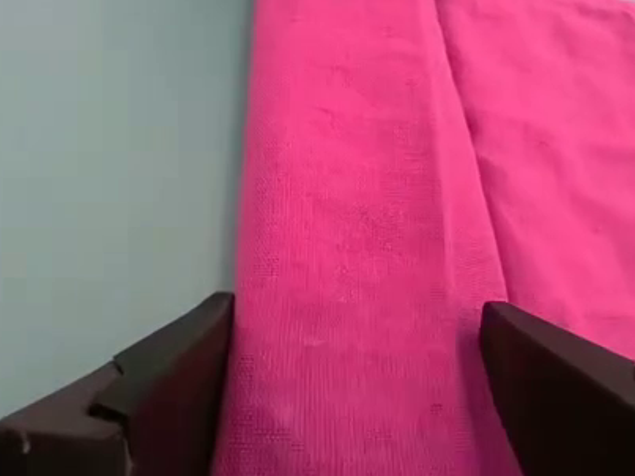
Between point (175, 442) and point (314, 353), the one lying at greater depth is point (314, 353).
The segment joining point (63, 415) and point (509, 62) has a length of 6.8 inches.
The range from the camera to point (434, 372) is 4.3 inches.
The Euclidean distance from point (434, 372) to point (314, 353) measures 1.0 inches.
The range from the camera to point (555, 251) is 5.6 inches.
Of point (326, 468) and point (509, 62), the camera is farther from point (509, 62).
